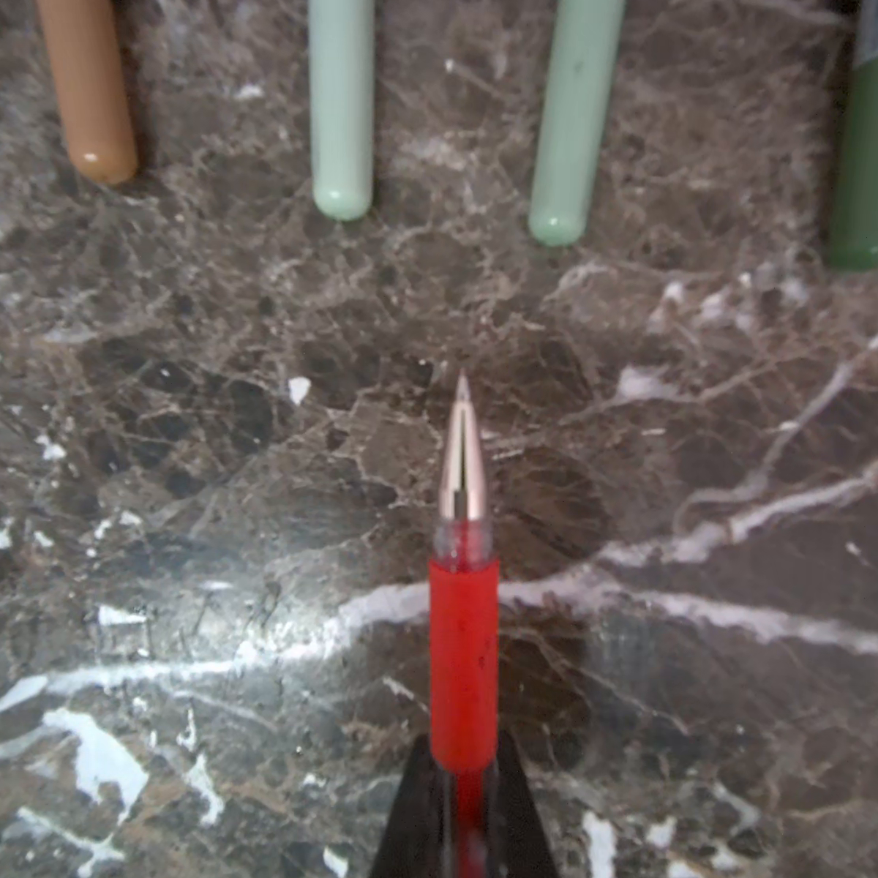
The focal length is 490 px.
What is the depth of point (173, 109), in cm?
9.0
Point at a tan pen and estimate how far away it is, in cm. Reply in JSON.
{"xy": [112, 166], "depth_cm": 8.6}
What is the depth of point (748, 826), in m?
0.11
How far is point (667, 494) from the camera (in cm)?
10.0
